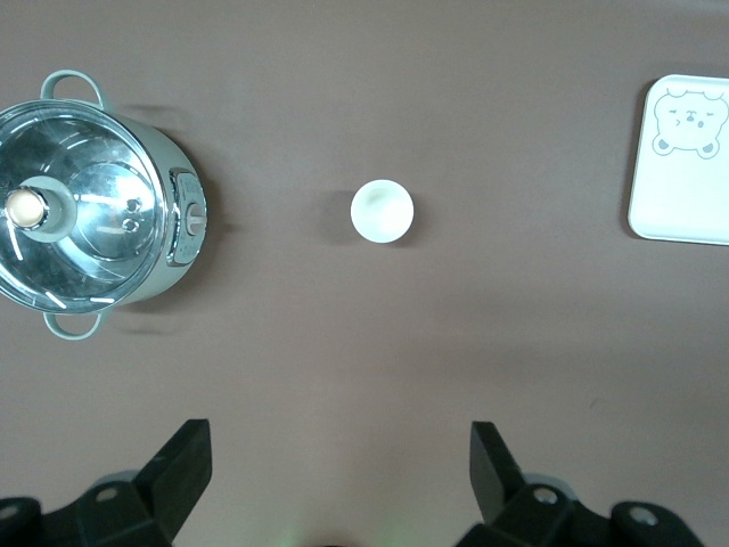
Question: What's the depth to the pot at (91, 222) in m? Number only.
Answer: 0.571

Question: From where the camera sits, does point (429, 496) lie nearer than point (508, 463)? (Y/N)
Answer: N.

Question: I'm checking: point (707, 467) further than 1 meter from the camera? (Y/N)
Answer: N.

